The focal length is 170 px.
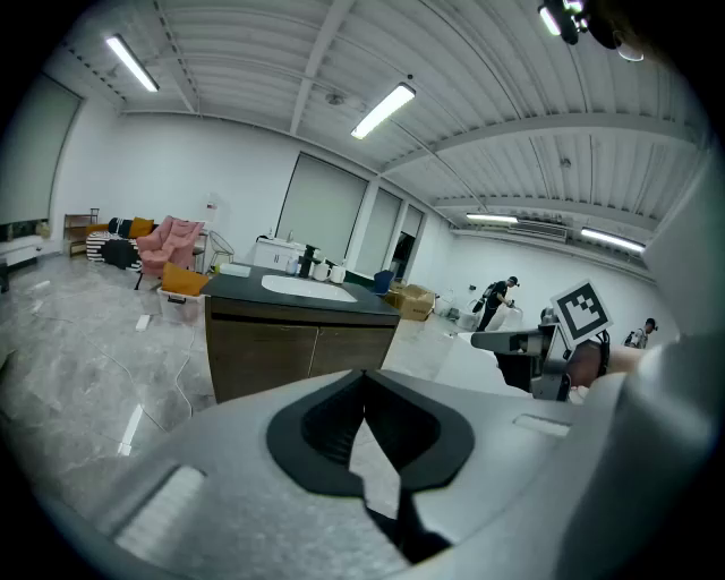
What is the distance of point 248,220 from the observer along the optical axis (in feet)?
8.449

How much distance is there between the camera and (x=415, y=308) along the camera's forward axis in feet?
10.543

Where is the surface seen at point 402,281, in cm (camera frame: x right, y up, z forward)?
(109.1, 21.2, 457.6)

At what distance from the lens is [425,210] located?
4.237 metres

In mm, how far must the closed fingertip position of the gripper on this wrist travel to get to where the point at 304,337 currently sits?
560

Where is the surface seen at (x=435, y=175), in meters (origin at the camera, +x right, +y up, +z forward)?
(1.442, 2.266, 2.865)

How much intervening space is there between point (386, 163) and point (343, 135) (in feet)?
3.518

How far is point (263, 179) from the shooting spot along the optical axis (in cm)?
248.2

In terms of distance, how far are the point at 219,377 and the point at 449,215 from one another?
18.174 feet

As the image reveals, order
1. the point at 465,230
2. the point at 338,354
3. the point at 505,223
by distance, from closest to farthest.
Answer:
the point at 338,354, the point at 505,223, the point at 465,230

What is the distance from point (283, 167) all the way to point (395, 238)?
291.5 cm

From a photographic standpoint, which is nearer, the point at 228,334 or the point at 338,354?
the point at 228,334

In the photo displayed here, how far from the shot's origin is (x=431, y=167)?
2.641 m

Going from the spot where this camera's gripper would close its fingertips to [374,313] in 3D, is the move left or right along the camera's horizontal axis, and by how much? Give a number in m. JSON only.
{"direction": "right", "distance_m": 0.042}

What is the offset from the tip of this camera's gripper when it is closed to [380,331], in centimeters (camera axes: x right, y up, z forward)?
(7.3, -14.3, 67.0)

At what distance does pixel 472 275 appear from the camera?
442.6cm

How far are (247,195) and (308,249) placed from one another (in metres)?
2.701

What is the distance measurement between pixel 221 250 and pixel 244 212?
31.58 inches

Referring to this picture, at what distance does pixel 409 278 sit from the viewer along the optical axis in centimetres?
464.2

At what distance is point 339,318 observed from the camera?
646 mm

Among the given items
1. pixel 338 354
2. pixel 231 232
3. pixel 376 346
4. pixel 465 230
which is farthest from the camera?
pixel 465 230

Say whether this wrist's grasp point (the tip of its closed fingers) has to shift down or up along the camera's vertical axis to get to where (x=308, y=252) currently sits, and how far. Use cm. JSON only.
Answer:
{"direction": "up", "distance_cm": 25.9}

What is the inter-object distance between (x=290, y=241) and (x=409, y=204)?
10.023 feet

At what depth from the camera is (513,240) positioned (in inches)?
138.07

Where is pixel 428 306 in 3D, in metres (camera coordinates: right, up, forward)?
(1.327, -0.345, 3.294)

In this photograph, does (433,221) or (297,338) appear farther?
(433,221)

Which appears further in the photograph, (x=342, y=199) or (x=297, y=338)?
(x=342, y=199)
